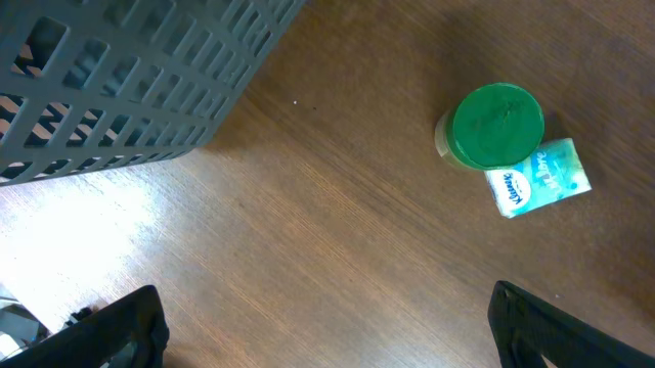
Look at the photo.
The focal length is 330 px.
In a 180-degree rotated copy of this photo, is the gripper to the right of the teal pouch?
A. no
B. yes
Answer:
B.
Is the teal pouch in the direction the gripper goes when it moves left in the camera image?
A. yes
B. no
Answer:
B.
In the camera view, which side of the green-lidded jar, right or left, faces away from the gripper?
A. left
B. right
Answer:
B.
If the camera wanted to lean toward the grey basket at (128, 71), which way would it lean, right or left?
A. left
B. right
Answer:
A.
